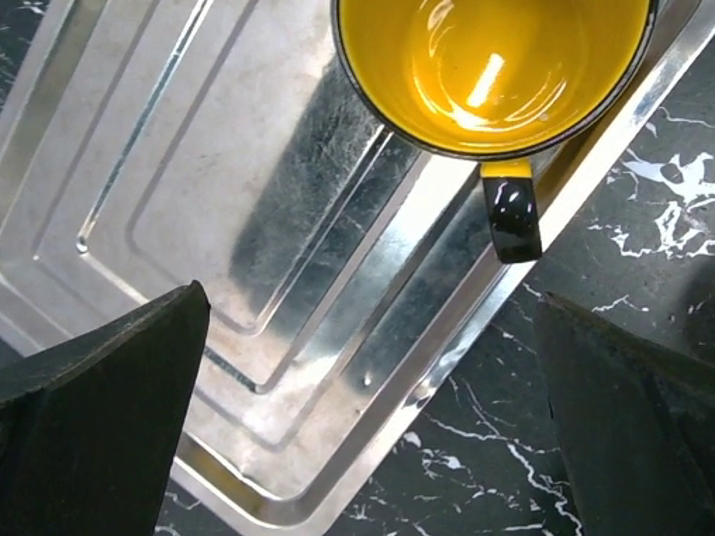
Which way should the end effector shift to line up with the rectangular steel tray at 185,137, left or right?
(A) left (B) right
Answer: (A) left
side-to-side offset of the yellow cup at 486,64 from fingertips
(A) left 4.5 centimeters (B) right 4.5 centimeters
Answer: (B) right 4.5 centimeters
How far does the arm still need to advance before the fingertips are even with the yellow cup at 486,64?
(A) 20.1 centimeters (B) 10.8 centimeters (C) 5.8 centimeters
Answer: (B) 10.8 centimeters
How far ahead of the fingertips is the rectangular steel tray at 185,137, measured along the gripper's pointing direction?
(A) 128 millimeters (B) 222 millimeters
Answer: (A) 128 millimeters
